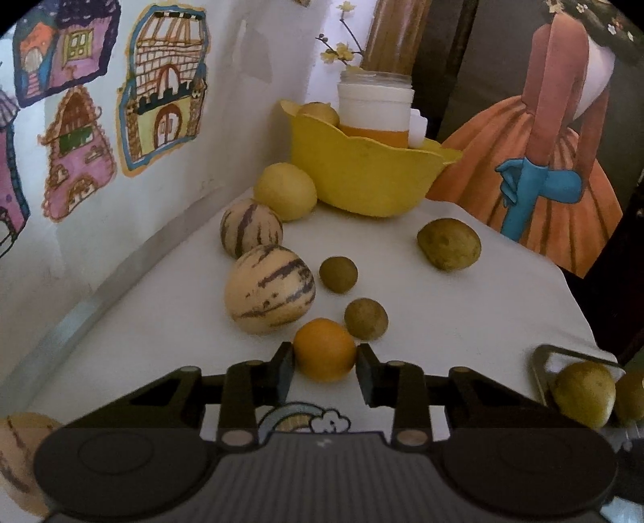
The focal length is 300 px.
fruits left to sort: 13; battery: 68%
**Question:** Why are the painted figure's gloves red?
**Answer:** The gloves in the painting are blue, not red.

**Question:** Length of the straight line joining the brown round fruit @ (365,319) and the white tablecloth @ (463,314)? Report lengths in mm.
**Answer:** 112 mm

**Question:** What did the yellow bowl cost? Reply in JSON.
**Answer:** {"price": null, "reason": "can't tell from the photo"}

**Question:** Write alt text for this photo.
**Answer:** A black gripper reaches toward an orange fruit on a white surface scattered with other round fruits, near a yellow bowl and a painting.

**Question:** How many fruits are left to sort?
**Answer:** There are 13 fruits left to sort.

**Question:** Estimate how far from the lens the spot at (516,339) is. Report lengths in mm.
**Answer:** 232 mm

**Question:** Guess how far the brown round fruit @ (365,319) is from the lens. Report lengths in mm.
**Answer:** 185 mm

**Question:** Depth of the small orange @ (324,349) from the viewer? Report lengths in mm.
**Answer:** 146 mm

